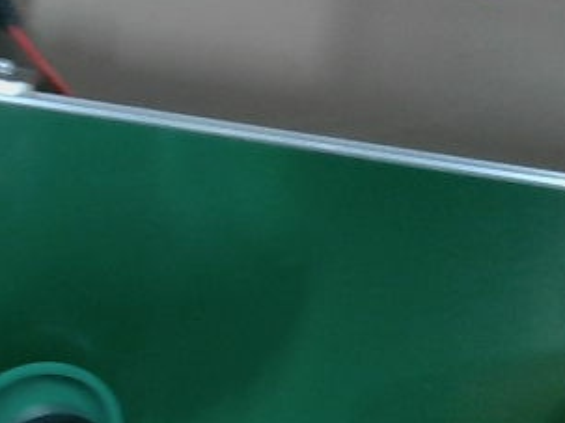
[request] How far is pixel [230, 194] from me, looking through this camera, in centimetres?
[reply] about 21.2 cm
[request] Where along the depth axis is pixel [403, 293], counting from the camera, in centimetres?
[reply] about 22.0 cm
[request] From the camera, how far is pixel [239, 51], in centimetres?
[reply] about 24.9 cm
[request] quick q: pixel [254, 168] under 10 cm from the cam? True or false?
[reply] false
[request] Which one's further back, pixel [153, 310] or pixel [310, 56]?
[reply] pixel [310, 56]
